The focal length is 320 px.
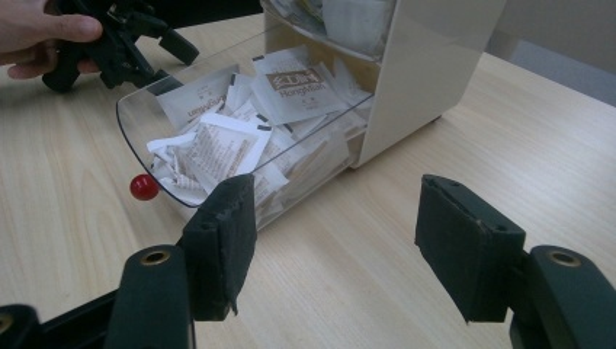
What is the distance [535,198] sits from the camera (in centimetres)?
26.3

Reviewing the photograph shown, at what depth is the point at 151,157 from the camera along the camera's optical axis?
7.59 inches

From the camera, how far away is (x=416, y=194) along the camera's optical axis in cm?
25.7

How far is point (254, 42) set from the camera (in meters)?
0.258

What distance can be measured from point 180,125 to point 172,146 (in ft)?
0.207

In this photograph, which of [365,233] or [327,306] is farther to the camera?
[365,233]

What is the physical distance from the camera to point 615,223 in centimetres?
25.0

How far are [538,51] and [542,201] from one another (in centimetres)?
169.8

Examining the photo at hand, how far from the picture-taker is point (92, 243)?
0.206 meters

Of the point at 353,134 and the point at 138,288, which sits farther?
the point at 353,134

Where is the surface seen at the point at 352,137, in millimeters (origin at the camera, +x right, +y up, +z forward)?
(31, 26, 221)

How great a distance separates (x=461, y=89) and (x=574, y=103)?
19.7 cm

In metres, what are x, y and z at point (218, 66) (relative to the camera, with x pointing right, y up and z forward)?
(-0.070, 0.085, 0.249)

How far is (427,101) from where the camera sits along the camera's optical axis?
263mm

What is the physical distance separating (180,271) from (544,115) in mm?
425

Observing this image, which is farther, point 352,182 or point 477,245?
point 352,182

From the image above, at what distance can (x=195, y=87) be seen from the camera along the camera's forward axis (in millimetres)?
245

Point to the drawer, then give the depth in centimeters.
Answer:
[301, 172], 20.4 centimeters
